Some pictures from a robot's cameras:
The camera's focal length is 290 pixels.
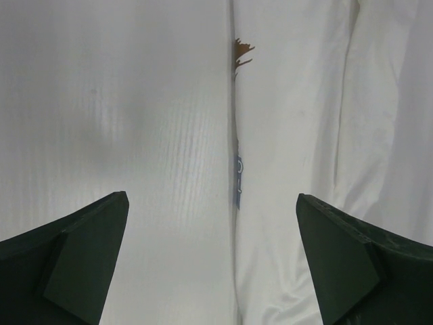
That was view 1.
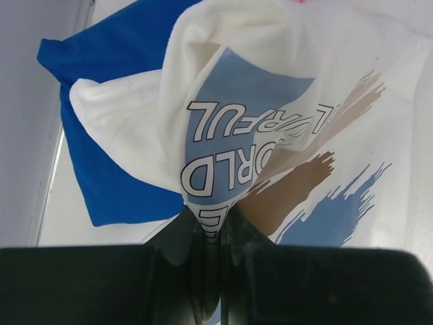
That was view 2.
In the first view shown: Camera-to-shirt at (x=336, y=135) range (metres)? Looks like 0.322 m.
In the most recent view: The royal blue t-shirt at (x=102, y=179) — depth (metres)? Its depth is about 0.323 m.
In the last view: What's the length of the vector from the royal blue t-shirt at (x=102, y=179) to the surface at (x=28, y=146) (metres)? My estimate is 0.186 m.
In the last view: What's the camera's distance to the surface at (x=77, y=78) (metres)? It's 0.321 m away.
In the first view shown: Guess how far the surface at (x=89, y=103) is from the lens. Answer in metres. Somewhere near 0.204 m.
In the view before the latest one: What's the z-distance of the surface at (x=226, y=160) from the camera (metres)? 0.265 m from the camera.
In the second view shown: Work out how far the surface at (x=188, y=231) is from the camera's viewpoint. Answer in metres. I'd estimate 0.093 m.
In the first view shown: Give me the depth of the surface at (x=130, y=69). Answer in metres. The depth is 0.212 m.
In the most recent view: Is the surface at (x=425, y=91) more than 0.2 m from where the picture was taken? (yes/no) Yes
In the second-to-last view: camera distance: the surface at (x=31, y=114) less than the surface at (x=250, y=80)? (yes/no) Yes
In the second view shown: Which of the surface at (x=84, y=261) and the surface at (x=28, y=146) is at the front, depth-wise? The surface at (x=84, y=261) is closer.
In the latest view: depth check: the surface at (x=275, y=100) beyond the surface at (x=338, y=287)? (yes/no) Yes
